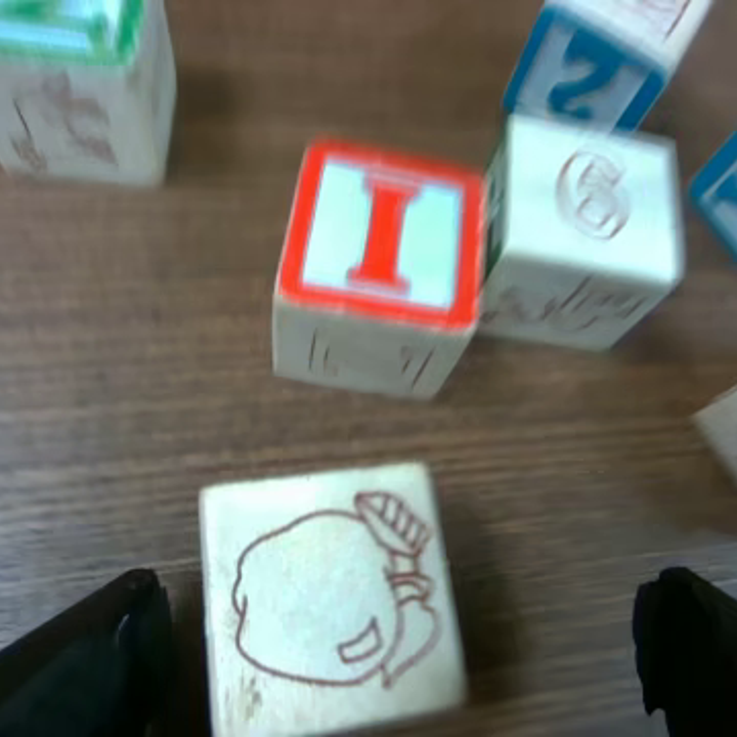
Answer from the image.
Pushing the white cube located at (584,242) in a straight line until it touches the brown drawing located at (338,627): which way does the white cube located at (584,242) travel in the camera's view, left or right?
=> Left.
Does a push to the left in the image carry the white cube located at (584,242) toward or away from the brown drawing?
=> Toward.
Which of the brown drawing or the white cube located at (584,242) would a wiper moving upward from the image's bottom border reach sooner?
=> The brown drawing.
